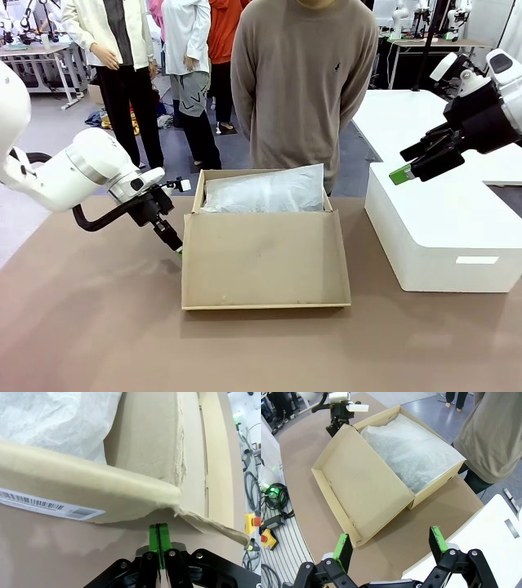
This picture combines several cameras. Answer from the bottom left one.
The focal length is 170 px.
The spot at pixel [156, 548] sits 12 cm from the camera.
Looking at the spot at pixel [171, 537] and the spot at pixel [172, 551], the one further back is the spot at pixel [171, 537].
From where the picture was taken, the spot at pixel [231, 574] is about 8 cm away.
The spot at pixel [126, 555] sits 17 cm from the camera.
The depth of the spot at pixel [114, 541] is 17 cm.
Judging by eye, the spot at pixel [242, 441] is 64 cm from the camera.
A straight line from the spot at pixel [172, 551] to the spot at pixel [231, 574] would be 4 cm long.
The direct distance between the spot at pixel [114, 541] and the spot at pixel [242, 441] works out to 77 cm.
